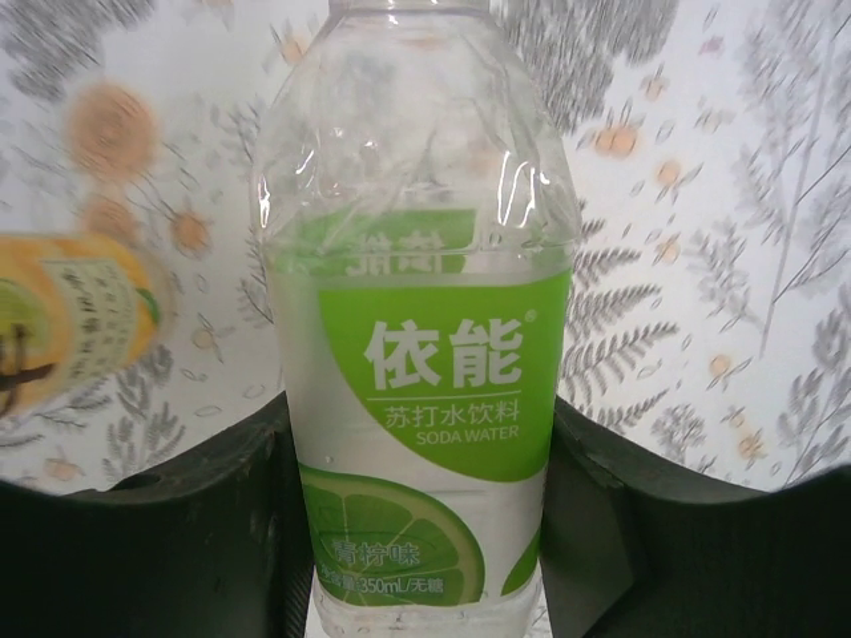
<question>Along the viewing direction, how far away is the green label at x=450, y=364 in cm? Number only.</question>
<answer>8.6</answer>
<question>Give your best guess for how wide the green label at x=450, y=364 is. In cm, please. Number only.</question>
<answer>3.8</answer>
